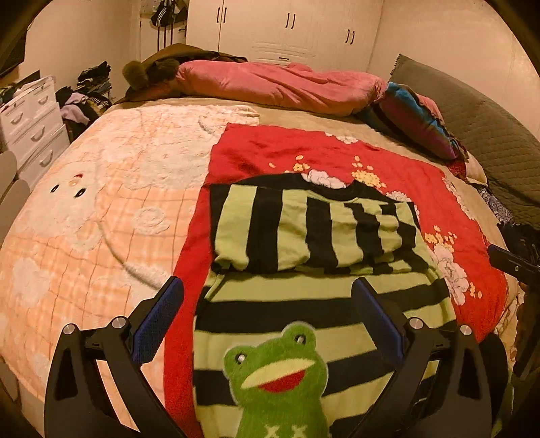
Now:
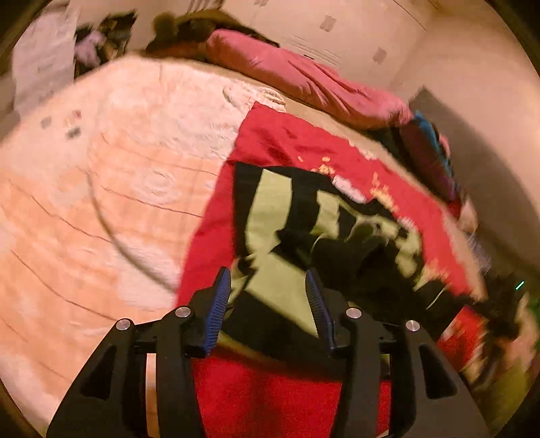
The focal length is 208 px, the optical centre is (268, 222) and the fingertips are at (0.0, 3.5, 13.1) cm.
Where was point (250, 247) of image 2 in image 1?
[218, 252]
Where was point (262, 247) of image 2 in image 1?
[230, 249]
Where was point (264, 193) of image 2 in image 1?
[230, 206]
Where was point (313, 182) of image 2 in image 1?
[280, 183]
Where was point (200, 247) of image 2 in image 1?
[188, 259]
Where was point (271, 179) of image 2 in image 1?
[236, 193]
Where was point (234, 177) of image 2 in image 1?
[209, 198]
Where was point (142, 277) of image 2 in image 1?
[147, 288]
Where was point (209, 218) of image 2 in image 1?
[192, 235]
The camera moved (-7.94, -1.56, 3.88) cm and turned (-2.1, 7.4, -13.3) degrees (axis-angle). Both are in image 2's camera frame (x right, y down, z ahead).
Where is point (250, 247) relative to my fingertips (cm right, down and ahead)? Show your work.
In image 1: (218, 252)
Lens distortion: small
Corrected for the turn = (218, 252) rotated by (2.1, -7.4, 13.3) degrees = (184, 229)
Disparity in x = 184 - 250 = -66 px
Pixels from centre = 184 - 268 = -84 px
Depth = (focal length × move right - pixels from centre × move ahead) / disparity = (208 × (-7.94) - (-84) × 3.88) / (-66) = (-1651.52 - (-325.92)) / (-66) = -1325.6 / (-66) = 20.1 cm
Right of the camera = (x - centre x) × depth / focal length = (250 - 268) × 20.1 / 208 = -1.7 cm
Down from the camera = (y - centre y) × depth / focal length = (247 - 222) × 20.1 / 208 = 2.4 cm
Offset = (right, down, depth) - fingertips = (-1.7, 2.4, 20.1) - (0.0, 3.5, 13.1) = (-1.7, -1.1, 7.0) cm
Between the fingers? no
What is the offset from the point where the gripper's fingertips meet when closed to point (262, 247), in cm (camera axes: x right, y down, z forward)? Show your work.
In image 1: (230, 249)
Lens distortion: small
Corrected for the turn = (230, 249) rotated by (2.1, -7.4, 13.3) degrees = (197, 229)
Disparity in x = 197 - 262 = -65 px
Pixels from centre = 197 - 268 = -71 px
Depth = (focal length × move right - pixels from centre × move ahead) / disparity = (208 × (-7.94) - (-71) × 3.88) / (-65) = (-1651.52 - (-275.48)) / (-65) = -1376.04 / (-65) = 21.2 cm
Right of the camera = (x - centre x) × depth / focal length = (262 - 268) × 21.2 / 208 = -0.6 cm
Down from the camera = (y - centre y) × depth / focal length = (247 - 222) × 21.2 / 208 = 2.5 cm
Offset = (right, down, depth) - fingertips = (-0.6, 2.5, 21.2) - (0.0, 3.5, 13.1) = (-0.6, -1.0, 8.1) cm
Between the fingers? no
